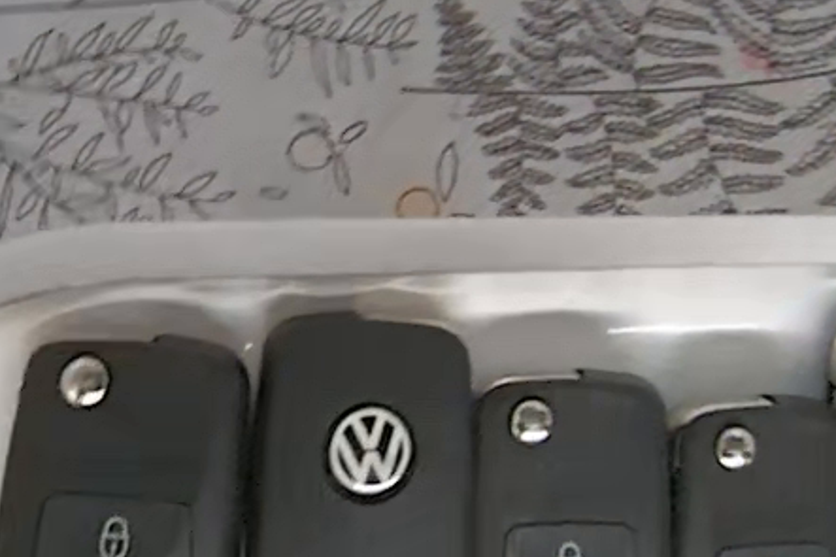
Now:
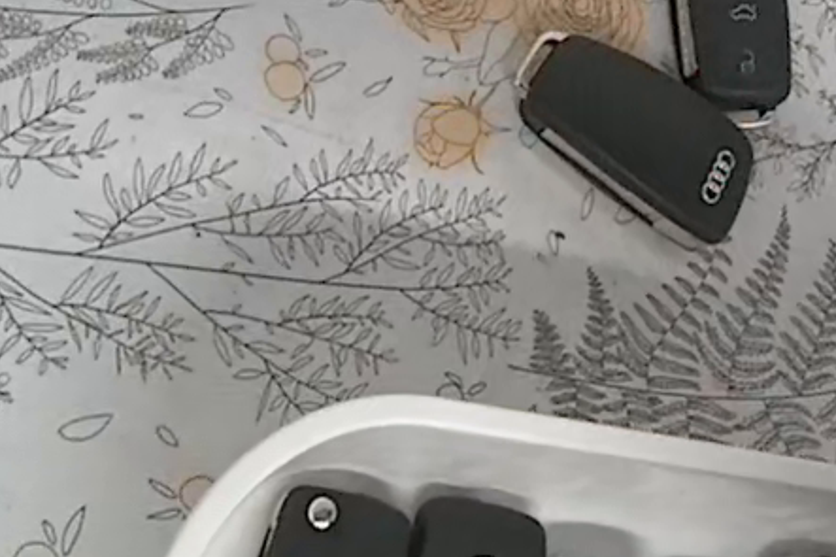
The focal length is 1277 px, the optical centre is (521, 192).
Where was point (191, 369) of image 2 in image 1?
out of view
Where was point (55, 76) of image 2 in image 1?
out of view
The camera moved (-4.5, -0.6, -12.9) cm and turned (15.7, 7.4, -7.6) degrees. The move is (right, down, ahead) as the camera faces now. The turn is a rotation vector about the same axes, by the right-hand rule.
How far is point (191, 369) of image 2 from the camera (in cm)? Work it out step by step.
Match in image 1: out of view, so can't triangulate
Depth by eye ≈ 30.3 cm
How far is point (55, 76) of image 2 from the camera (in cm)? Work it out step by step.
Match in image 1: out of view, so can't triangulate
Depth by eye ≈ 30.5 cm
